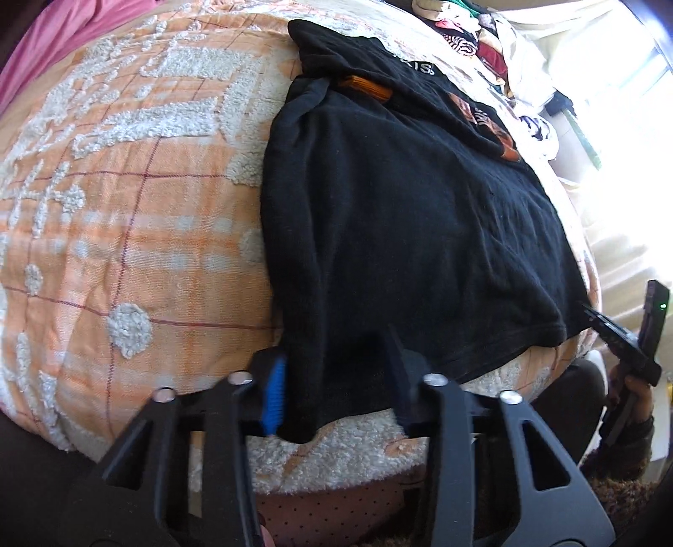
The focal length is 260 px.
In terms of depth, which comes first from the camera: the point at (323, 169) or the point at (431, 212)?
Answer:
point at (323, 169)
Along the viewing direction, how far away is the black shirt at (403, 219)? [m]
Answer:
0.145
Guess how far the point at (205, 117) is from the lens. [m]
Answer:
0.141
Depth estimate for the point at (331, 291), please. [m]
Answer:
0.120
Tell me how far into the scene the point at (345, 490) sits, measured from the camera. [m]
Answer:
0.116
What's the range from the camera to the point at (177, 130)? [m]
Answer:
0.124
